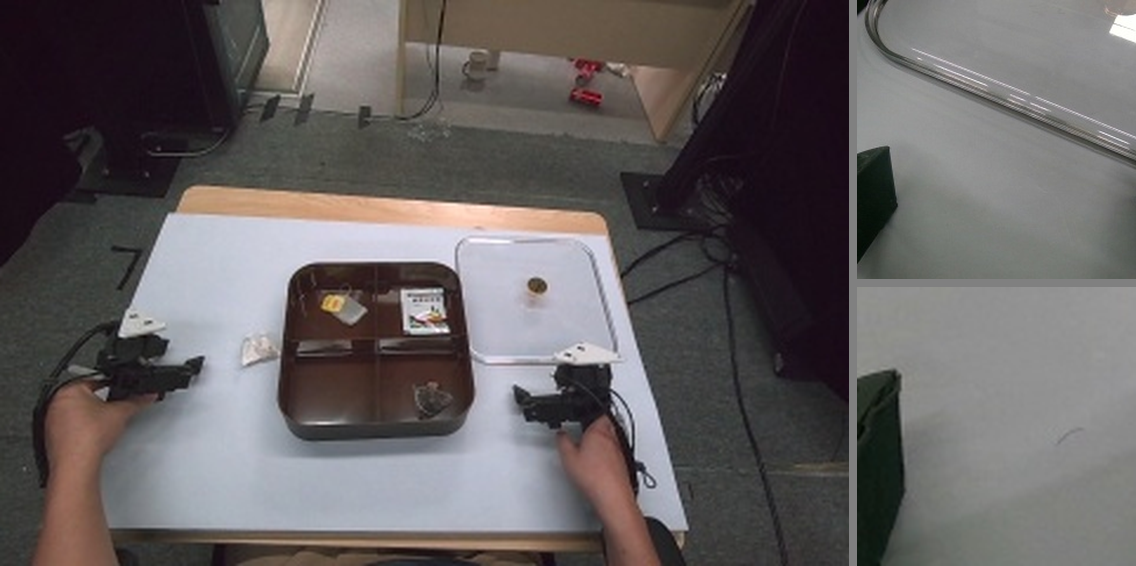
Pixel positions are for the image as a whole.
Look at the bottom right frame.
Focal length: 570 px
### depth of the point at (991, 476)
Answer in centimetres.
~11.0 cm

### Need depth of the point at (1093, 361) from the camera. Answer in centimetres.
~11.6 cm

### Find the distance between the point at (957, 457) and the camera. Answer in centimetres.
~11.1 cm

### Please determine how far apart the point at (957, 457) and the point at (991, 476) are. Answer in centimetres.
~0.8 cm

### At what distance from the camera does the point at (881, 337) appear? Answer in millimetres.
~120 mm

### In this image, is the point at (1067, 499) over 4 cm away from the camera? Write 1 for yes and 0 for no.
1

